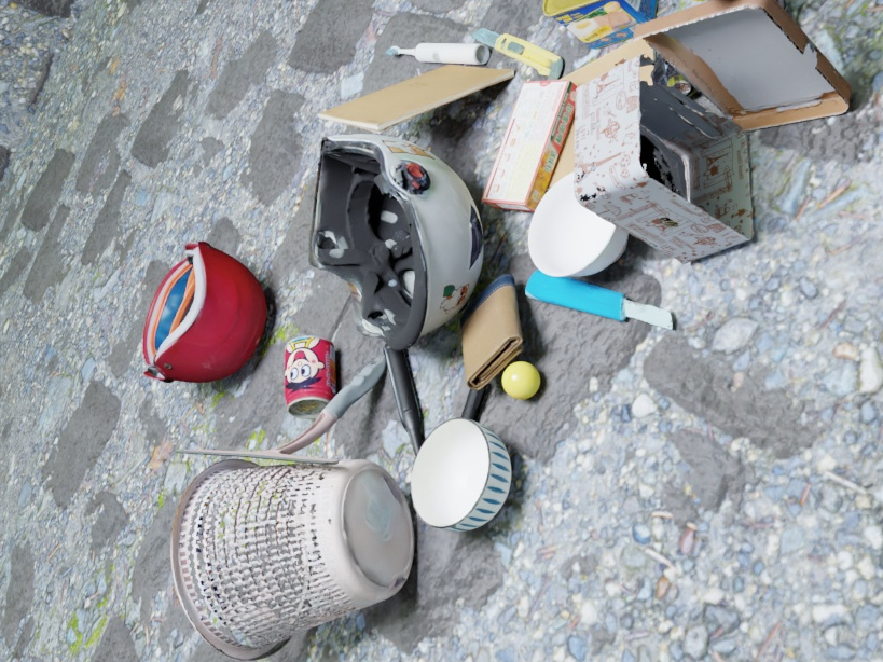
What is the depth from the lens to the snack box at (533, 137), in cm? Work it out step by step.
Opposite edges: (556, 79), (508, 209)
True span parallel to the image plane ≈ 16.1 cm
Span in pixels = sqrt((556 - 508)^2 + (209 - 79)^2) = 139 px
Focal length ≈ 990 px
Depth = focal length * true span / span in pixels = 990 * 16.1 / 139 = 114.7 cm
